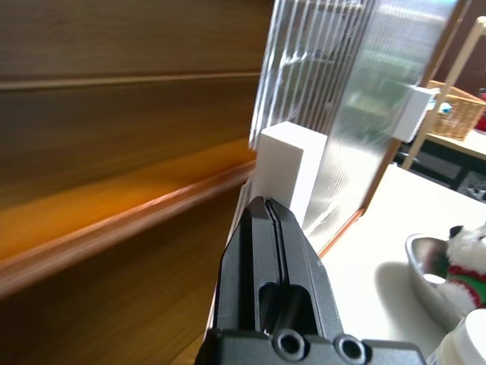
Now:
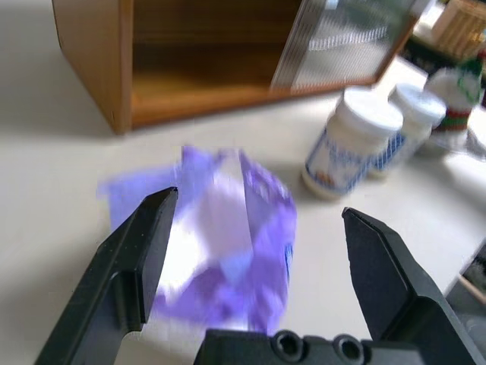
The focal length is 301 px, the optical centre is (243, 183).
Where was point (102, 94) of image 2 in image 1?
out of view
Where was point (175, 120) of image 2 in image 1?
out of view
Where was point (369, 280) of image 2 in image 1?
on the gripper
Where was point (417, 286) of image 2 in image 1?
on the gripper
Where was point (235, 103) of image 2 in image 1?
out of view
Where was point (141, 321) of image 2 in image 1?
on the gripper
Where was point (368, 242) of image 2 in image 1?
on the gripper
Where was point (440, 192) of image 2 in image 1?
out of view
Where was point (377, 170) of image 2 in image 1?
out of view
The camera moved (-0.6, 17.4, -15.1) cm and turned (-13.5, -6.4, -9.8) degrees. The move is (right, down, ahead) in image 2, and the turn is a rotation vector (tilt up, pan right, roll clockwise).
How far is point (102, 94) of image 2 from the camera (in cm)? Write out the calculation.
Same point in image 1: out of view, so can't triangulate
Depth ≈ 27.9 cm
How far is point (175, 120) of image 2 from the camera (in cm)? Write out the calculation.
Same point in image 1: out of view, so can't triangulate
Depth ≈ 32.5 cm
